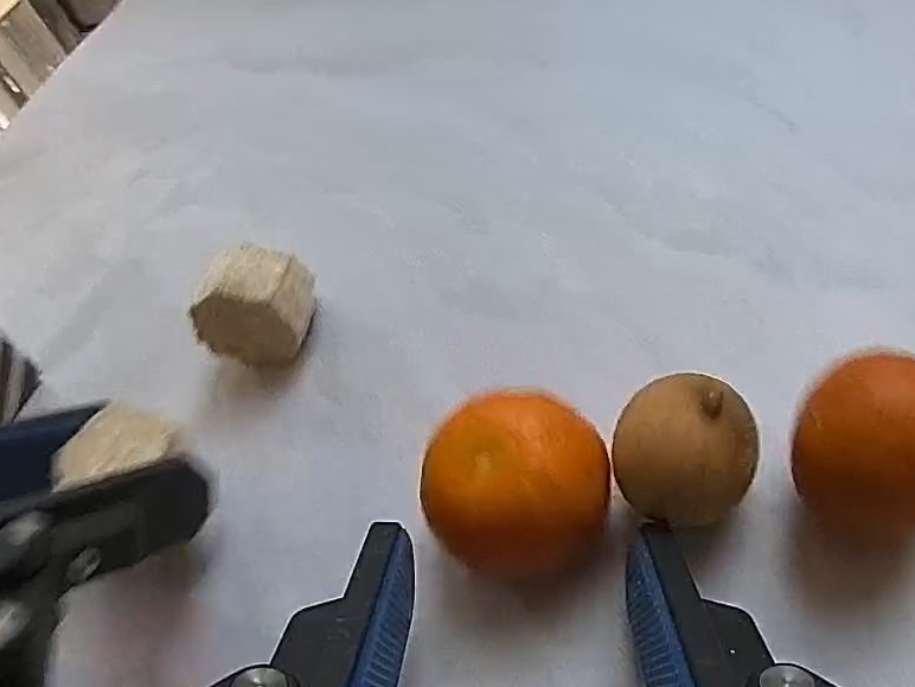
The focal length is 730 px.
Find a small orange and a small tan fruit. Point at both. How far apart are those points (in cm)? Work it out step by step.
Small orange: pixel (517, 479), depth ≈ 11.5 cm
Small tan fruit: pixel (689, 431), depth ≈ 11.2 cm
Difference in the image plane ≈ 2.8 cm
Depth difference = 11.5 - 11.2 = 0.3 cm
Distance = √(difference in the image plane² + depth difference²) = √(2.8² + 0.3²) = 2.8 cm
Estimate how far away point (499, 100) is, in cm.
20.5
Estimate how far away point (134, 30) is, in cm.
33.1
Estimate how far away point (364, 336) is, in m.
0.172
